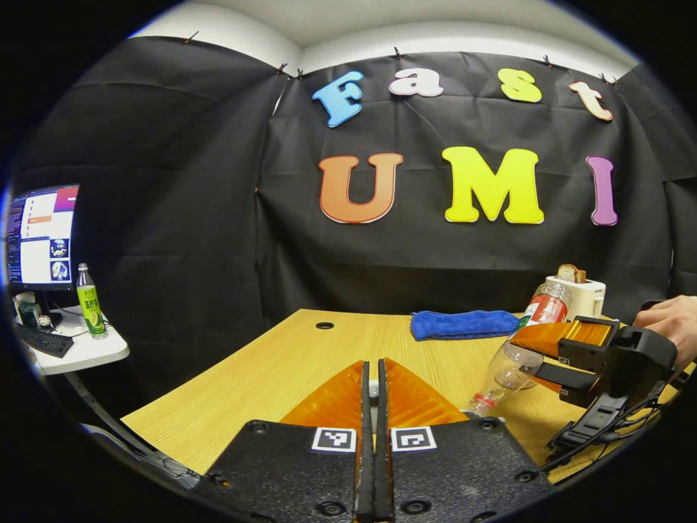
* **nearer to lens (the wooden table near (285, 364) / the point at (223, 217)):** The wooden table near (285, 364)
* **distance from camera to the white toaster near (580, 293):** 16.2 inches
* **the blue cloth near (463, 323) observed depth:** 23.6 inches
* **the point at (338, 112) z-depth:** 35.0 inches
